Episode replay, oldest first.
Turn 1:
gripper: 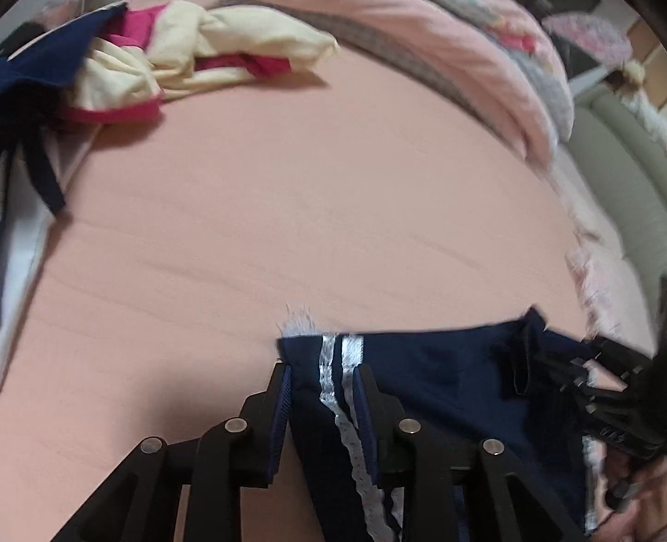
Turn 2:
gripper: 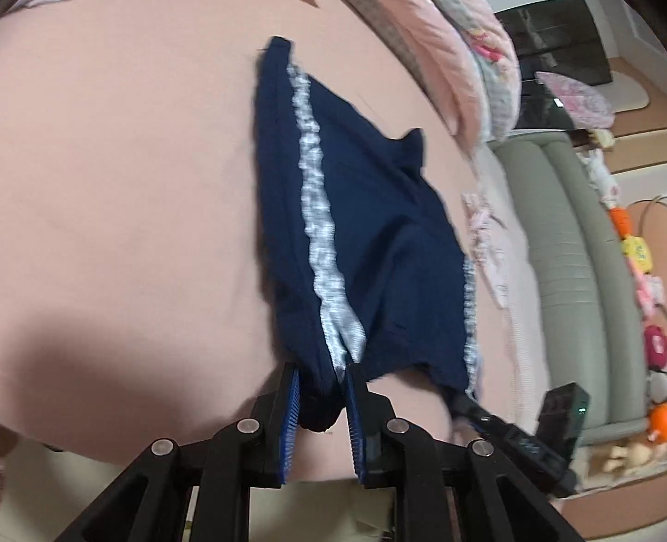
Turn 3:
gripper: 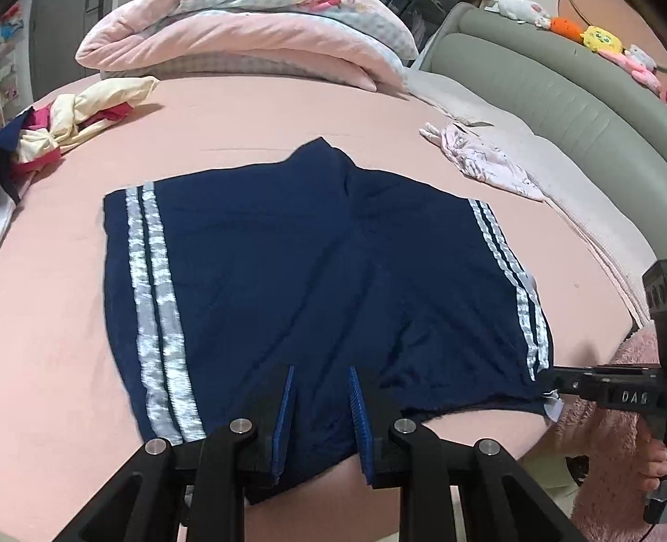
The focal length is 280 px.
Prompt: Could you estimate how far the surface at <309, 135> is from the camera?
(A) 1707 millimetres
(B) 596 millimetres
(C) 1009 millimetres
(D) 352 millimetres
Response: D

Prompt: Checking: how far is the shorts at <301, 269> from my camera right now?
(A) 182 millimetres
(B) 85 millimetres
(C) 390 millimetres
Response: A

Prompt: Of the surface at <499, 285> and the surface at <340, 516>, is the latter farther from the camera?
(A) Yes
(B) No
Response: B

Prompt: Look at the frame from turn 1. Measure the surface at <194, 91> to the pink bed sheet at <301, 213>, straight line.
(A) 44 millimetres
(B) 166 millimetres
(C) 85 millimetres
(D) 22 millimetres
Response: B

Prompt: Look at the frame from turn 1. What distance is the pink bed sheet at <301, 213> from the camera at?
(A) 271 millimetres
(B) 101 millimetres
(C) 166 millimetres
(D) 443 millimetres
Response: C

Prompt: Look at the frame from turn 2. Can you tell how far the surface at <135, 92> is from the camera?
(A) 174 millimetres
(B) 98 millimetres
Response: B

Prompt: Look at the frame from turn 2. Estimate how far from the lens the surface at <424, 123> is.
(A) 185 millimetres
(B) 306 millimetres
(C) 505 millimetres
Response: C

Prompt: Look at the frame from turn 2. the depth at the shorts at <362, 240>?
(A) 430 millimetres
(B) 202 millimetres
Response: B

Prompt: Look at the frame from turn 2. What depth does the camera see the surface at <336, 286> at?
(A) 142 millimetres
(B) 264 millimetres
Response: A

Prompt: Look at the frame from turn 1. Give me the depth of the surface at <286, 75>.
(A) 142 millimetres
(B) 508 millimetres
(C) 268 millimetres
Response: C

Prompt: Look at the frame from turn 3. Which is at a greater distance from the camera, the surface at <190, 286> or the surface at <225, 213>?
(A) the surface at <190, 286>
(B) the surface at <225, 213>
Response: B

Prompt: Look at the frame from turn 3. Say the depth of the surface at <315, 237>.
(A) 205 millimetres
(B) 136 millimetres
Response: A

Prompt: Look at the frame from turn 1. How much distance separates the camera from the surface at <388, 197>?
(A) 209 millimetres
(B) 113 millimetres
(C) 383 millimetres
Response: A

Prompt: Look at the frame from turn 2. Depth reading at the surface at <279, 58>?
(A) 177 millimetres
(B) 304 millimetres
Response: A

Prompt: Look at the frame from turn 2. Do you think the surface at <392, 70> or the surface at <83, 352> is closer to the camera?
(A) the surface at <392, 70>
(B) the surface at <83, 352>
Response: B

